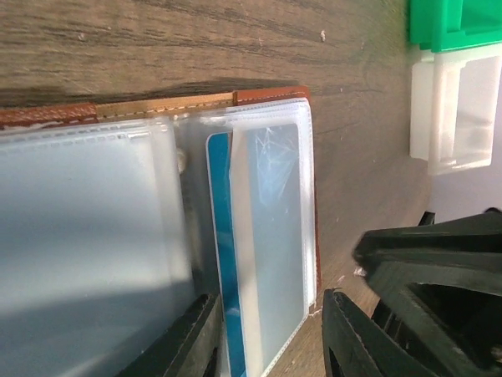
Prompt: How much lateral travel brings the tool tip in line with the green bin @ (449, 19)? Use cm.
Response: right 15.6 centimeters

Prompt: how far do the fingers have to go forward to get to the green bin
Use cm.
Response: approx. 25.0 centimeters

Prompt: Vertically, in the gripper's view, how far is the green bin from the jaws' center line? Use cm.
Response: up 9.0 centimeters

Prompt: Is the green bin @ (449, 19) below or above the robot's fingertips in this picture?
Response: above

